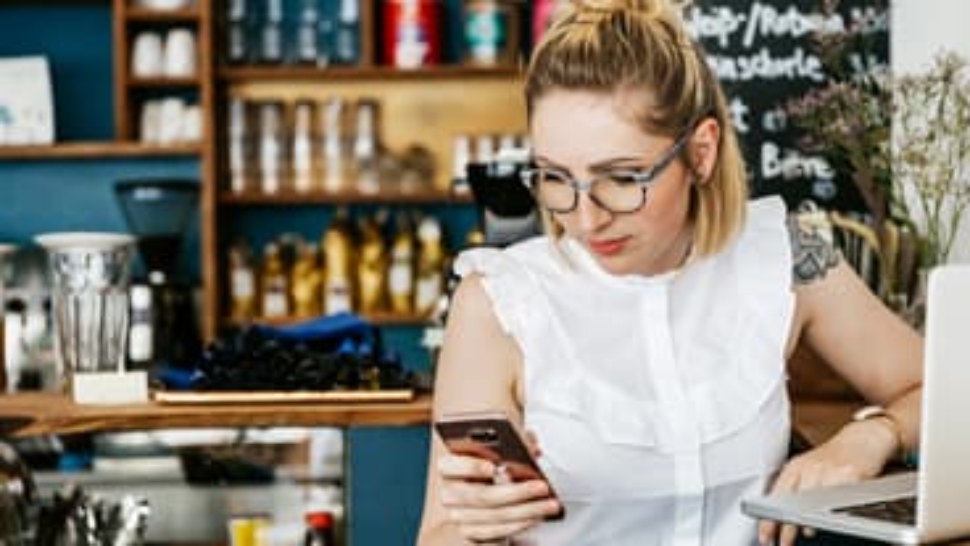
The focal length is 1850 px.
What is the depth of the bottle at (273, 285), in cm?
595.7
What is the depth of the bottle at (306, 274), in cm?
599.6
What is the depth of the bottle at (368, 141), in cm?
597.3
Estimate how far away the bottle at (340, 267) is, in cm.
597.3
